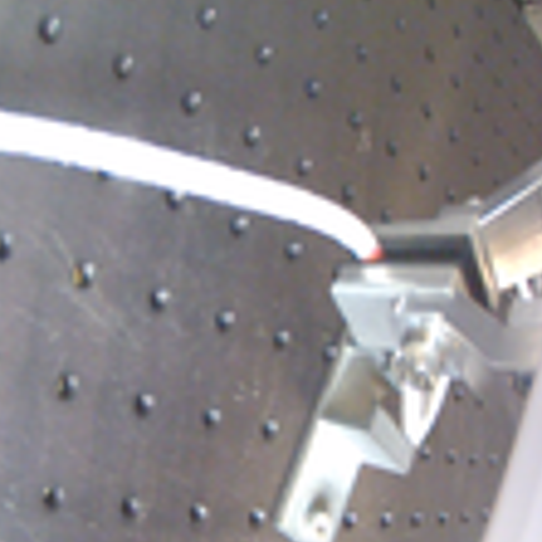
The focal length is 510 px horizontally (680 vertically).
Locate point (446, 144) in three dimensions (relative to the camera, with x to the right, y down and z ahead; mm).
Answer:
(92, -50, 256)

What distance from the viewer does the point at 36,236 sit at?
0.434ft

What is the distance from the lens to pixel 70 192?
13.9 cm

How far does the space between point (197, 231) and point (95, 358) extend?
0.149ft

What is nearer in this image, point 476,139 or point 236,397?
point 236,397

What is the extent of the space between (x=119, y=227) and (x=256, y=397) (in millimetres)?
66

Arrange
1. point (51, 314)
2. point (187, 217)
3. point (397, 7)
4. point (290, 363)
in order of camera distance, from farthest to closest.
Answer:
1. point (397, 7)
2. point (290, 363)
3. point (187, 217)
4. point (51, 314)

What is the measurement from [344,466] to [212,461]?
0.060 m

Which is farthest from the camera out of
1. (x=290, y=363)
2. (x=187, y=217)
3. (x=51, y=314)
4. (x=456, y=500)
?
(x=456, y=500)

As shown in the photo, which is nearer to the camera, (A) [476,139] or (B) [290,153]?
(B) [290,153]

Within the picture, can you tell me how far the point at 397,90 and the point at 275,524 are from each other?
0.156 m

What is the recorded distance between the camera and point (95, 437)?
141mm

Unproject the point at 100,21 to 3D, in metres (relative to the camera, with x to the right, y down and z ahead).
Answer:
(-0.052, -0.058, 0.144)

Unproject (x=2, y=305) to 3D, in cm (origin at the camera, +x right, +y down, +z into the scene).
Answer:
(-7.2, 0.7, 12.6)

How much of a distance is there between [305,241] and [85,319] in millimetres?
86

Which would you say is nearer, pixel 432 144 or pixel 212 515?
pixel 212 515

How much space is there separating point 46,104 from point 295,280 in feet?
0.326

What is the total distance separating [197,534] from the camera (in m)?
0.161

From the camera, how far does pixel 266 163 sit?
0.598 ft

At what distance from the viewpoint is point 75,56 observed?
0.140 m

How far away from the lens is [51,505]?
132 mm

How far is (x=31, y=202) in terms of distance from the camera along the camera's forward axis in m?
0.131

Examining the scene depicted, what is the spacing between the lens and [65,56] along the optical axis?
138mm
